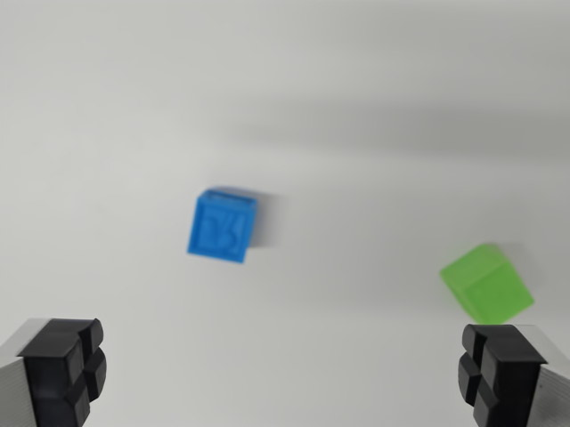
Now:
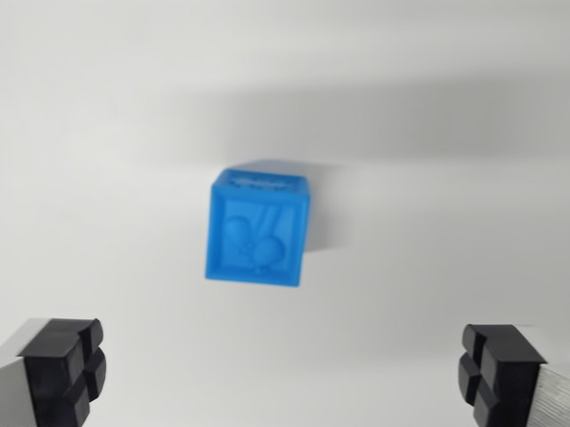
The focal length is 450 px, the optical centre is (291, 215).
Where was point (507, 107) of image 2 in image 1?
[380, 170]
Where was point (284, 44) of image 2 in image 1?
[250, 120]
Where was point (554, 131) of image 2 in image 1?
[407, 187]
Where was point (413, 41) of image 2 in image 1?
[326, 126]
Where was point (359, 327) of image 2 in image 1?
[282, 300]
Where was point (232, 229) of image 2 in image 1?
[206, 225]
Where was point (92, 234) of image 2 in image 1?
[116, 222]
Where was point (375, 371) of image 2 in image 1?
[290, 331]
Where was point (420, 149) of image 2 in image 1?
[327, 190]
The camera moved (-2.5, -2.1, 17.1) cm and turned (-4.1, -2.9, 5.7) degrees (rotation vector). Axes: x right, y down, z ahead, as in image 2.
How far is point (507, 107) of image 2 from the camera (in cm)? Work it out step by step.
Match in image 1: (380, 170)
Lens distortion: small
With the camera's turn undone = (380, 170) rotated by (4.1, 2.9, -5.7) degrees = (398, 127)
Disparity in x = 398 − 507 = -109 px
Pixels from centre = 398 − 291 = 107 px
Depth = (focal length × move right − pixels from centre × move ahead) / disparity = (450 × (-2.5) − 107 × 17.1) / (-109) = (-1125 − 1829.7) / (-109) = -2954.7 / (-109) = 27.1 cm
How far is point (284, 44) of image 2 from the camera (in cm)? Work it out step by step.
Match in image 1: (250, 120)
Lens distortion: small
With the camera's turn undone = (250, 120) rotated by (4.1, 2.9, -5.7) degrees = (261, 90)
Disparity in y = 90 − 44 = 46 px
Pixels from centre = 90 − 215 = -125 px
Depth = (focal length × move down − pixels from centre × move ahead) / disparity = (450 × (-2.1) − (-125) × 17.1) / 46 = (-945 − (-2137.5)) / 46 = 1192.5 / 46 = 25.9 cm
